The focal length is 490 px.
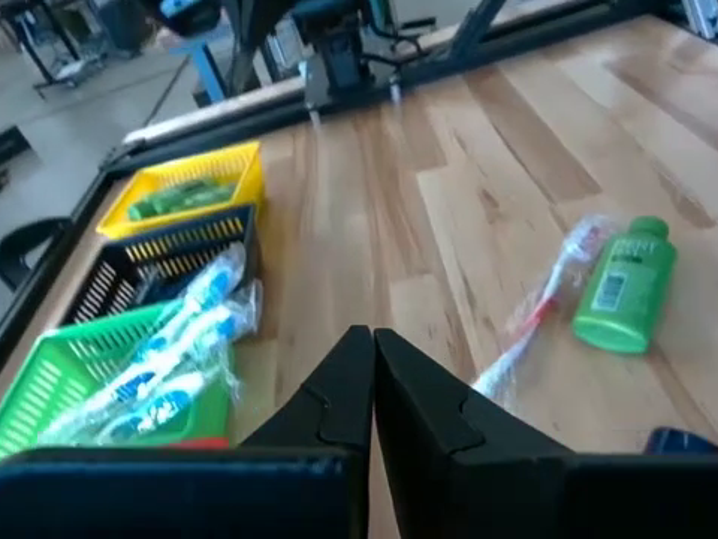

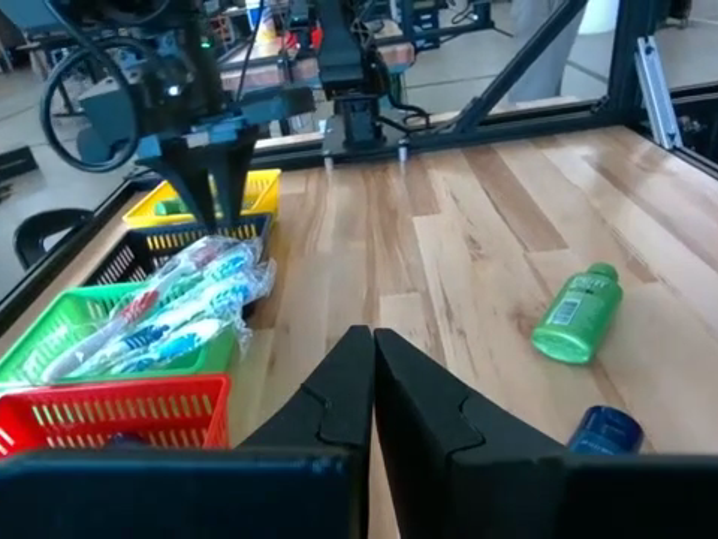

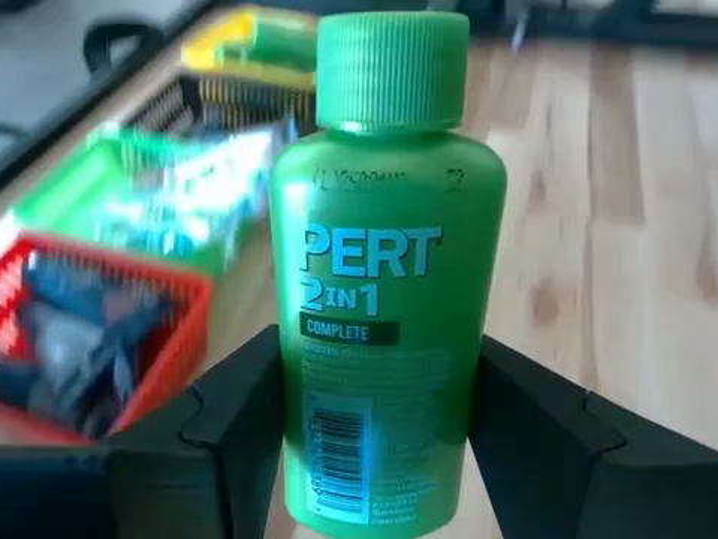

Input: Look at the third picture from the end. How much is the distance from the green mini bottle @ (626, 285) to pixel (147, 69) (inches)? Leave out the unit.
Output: 211.6
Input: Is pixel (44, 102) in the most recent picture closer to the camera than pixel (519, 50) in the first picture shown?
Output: nope
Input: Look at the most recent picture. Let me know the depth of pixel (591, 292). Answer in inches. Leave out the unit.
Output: 13.9
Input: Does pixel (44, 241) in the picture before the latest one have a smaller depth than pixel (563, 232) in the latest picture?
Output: nope
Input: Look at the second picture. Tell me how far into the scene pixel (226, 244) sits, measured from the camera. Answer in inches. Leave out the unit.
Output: 15.0
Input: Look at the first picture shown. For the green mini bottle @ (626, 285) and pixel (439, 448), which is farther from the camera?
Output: green mini bottle @ (626, 285)
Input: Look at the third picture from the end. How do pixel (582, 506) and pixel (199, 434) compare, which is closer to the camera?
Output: pixel (582, 506)
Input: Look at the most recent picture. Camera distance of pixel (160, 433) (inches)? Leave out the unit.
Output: 2.4
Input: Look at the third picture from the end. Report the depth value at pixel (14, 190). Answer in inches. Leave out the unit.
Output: 136.6
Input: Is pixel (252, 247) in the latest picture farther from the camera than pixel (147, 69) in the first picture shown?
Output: nope
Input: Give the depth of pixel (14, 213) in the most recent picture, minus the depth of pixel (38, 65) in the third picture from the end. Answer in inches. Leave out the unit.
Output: -169.7
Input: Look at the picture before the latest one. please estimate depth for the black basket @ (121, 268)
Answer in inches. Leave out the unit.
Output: 17.8
